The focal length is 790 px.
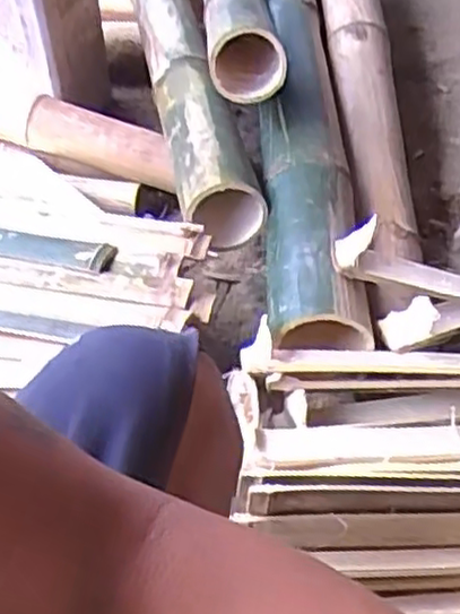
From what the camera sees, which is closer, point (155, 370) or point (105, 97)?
point (155, 370)

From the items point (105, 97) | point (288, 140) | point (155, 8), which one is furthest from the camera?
point (105, 97)

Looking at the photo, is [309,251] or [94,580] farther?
[309,251]

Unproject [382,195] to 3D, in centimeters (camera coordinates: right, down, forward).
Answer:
(20.0, -14.6, 103.4)

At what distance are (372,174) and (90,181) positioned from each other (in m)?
0.45

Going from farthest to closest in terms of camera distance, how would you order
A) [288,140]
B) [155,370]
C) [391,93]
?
[391,93], [288,140], [155,370]

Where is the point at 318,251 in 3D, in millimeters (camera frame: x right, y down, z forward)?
(93, -58, 836)

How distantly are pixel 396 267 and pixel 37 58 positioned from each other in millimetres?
732

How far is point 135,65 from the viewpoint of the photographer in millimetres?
1568

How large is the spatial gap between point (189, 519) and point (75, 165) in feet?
3.40

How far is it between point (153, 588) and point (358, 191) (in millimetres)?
815

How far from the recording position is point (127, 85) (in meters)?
1.60

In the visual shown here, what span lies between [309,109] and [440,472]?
562 mm

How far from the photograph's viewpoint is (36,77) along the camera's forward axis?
1.28 metres

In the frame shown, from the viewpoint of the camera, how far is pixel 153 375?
16.86 inches

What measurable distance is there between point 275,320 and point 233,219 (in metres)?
0.20

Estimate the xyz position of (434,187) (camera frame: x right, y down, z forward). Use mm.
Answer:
(315, -184, 1212)

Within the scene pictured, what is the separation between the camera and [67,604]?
0.25m

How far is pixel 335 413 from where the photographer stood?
80.1 centimetres

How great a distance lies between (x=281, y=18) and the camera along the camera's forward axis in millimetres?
1280

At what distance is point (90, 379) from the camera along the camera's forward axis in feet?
1.43

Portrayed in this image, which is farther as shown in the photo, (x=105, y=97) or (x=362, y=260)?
(x=105, y=97)

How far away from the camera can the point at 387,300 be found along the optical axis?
0.83 m
